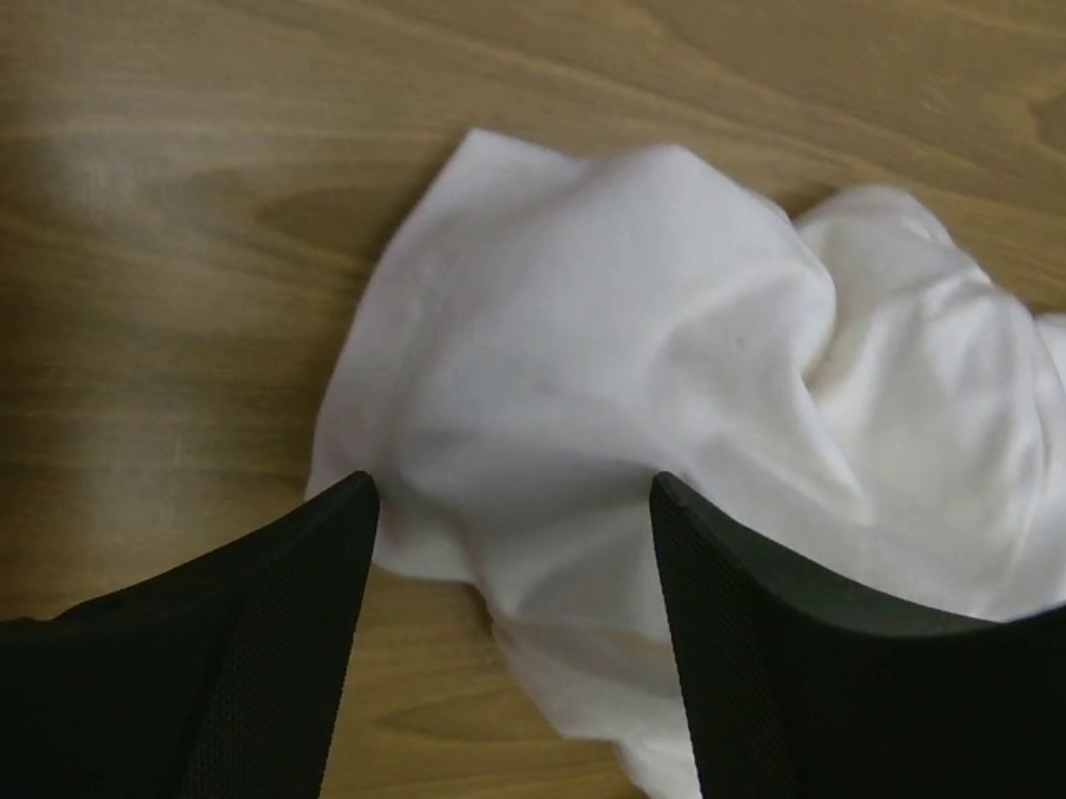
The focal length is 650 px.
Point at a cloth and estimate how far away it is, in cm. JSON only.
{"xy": [578, 328], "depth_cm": 14.1}
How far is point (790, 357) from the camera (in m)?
0.150
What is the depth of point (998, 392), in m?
0.147
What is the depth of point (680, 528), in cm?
12.1
